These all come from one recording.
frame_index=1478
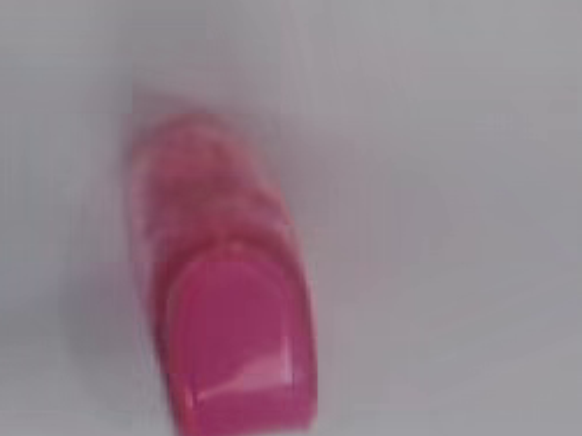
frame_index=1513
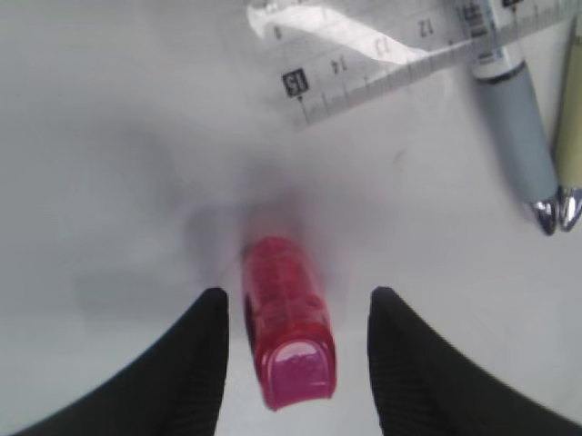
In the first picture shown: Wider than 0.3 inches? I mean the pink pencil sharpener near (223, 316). yep
